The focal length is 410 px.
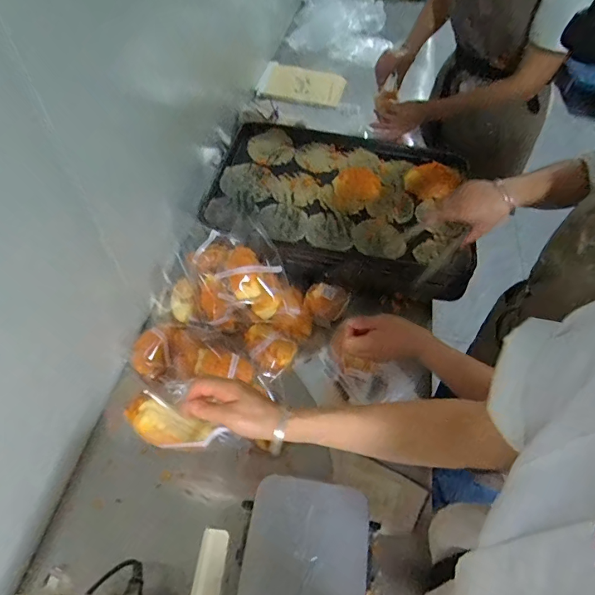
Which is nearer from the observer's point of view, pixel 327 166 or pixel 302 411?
pixel 302 411

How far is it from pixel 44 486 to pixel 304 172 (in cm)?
80.3

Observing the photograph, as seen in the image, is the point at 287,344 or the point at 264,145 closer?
the point at 287,344

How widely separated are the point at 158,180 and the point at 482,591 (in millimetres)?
1057

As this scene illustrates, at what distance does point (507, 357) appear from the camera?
13.24 inches

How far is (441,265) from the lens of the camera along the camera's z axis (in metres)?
0.835

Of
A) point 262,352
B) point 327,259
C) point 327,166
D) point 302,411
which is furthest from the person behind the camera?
point 327,166

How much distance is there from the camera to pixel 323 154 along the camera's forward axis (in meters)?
1.017

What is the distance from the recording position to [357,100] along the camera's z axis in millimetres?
1262

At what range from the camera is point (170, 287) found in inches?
32.71

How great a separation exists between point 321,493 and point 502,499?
0.913 ft

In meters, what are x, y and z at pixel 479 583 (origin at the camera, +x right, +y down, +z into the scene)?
(0.148, 0.232, 0.333)

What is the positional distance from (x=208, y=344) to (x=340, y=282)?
310 mm

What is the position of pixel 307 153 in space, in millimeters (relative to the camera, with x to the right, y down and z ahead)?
(26, -357, 1018)

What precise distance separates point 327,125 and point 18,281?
936mm

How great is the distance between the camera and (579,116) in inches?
84.98

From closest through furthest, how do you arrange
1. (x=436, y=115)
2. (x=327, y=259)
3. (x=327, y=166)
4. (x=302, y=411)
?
(x=302, y=411)
(x=327, y=259)
(x=327, y=166)
(x=436, y=115)

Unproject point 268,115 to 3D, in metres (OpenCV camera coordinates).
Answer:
(-0.082, -0.524, 1.178)

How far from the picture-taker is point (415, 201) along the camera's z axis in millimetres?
965

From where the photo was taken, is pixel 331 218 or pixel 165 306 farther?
pixel 331 218

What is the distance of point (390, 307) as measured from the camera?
90.8 cm

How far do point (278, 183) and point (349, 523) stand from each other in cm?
71.9

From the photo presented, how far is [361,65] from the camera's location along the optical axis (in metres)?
1.353
